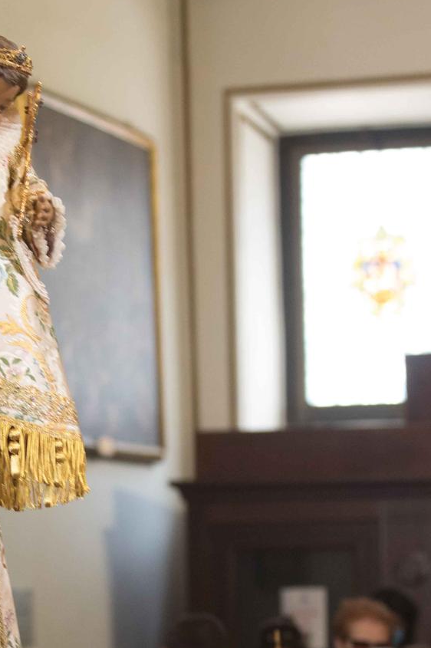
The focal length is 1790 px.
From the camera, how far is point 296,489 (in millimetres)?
11986

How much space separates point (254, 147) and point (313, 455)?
7.90ft

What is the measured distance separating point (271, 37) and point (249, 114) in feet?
1.87

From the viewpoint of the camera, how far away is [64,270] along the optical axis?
1048 centimetres

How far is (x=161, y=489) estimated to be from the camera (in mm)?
11827

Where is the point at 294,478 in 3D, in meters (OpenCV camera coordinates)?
(0.52, 1.03, 11.94)

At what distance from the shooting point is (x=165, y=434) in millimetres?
11803

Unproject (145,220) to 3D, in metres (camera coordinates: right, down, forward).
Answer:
(-0.46, -0.67, 11.76)

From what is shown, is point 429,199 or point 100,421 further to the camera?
point 429,199

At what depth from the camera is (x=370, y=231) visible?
44.0ft

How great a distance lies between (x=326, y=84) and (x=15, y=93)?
8.60 meters

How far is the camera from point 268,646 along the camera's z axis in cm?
875

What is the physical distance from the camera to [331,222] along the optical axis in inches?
529

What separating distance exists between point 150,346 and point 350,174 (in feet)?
8.60

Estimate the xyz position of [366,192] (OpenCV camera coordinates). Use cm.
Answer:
(111, -97, 1347)

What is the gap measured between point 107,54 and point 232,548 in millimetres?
3352

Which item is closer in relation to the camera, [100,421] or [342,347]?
[100,421]

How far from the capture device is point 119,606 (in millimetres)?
11022

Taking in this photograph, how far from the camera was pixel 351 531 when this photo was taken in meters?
11.9

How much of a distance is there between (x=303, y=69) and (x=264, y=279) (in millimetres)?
1512
